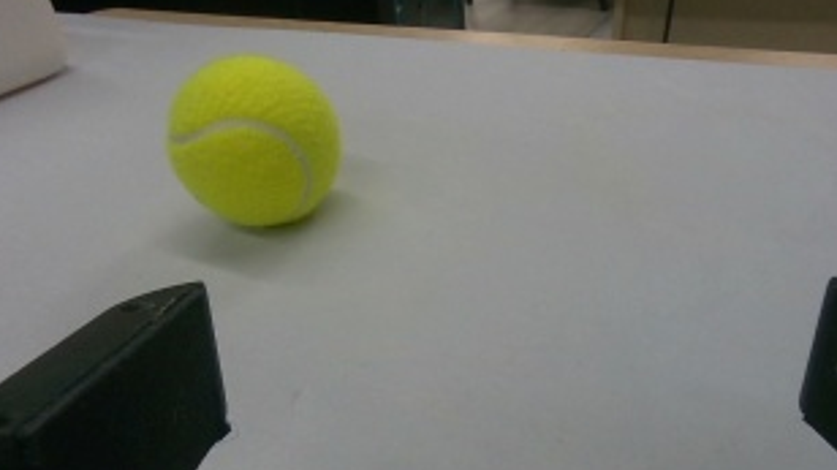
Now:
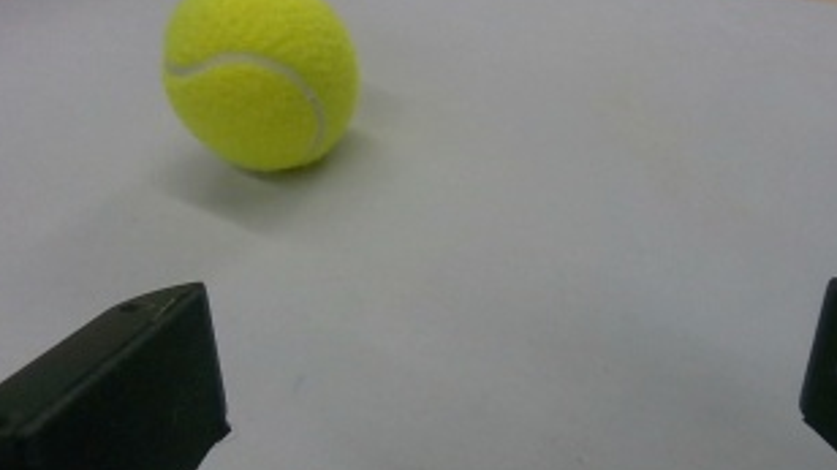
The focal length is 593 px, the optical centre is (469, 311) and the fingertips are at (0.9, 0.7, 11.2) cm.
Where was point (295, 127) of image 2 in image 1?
[285, 181]
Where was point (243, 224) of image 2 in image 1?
[240, 272]
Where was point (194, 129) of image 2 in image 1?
[194, 190]
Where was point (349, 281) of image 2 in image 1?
[339, 311]
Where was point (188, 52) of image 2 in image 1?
[190, 122]
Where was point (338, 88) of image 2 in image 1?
[323, 147]
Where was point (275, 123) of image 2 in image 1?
[268, 178]
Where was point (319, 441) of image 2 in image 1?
[316, 445]
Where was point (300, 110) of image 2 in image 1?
[289, 166]
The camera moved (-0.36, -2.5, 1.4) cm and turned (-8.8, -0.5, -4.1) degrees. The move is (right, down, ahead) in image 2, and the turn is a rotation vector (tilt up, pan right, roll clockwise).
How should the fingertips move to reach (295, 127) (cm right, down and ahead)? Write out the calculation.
Same point in image 1: (285, 181)
Lens distortion: small
Corrected for the turn = (285, 181) rotated by (8.8, 0.5, 4.1) degrees = (295, 68)
Disparity in y = 68 − 127 = -59 px
Pixels from centre = 68 − 311 = -243 px
Depth = (focal length × move down − pixels from centre × move ahead) / disparity = (593 × (-2.5) − (-243) × 1.4) / (-59) = (-1482.5 − (-340.2)) / (-59) = -1142.3 / (-59) = 19.4 cm
Right of the camera = (x − centre x) × depth / focal length = (295 − 469) × 19.4 / 593 = -5.7 cm
Down from the camera = (y − centre y) × depth / focal length = (127 − 311) × 19.4 / 593 = -6.0 cm
Offset = (right, down, depth) − fingertips = (-5.7, -6.0, 19.4) − (0.9, 0.7, 11.2) = (-6.6, -6.7, 8.2) cm
Between the fingers? no
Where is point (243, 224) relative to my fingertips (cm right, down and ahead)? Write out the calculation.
Same point in image 1: (240, 272)
Lens distortion: small
Corrected for the turn = (240, 272) rotated by (8.8, 0.5, 4.1) degrees = (247, 163)
Disparity in y = 163 − 224 = -61 px
Pixels from centre = 163 − 311 = -148 px
Depth = (focal length × move down − pixels from centre × move ahead) / disparity = (593 × (-2.5) − (-148) × 1.4) / (-61) = (-1482.5 − (-207.2)) / (-61) = -1275.3 / (-61) = 20.9 cm
Right of the camera = (x − centre x) × depth / focal length = (243 − 469) × 20.9 / 593 = -8.0 cm
Down from the camera = (y − centre y) × depth / focal length = (224 − 311) × 20.9 / 593 = -3.1 cm
Offset = (right, down, depth) − fingertips = (-8.0, -3.1, 20.9) − (0.9, 0.7, 11.2) = (-8.9, -3.8, 9.7) cm
Between the fingers? no
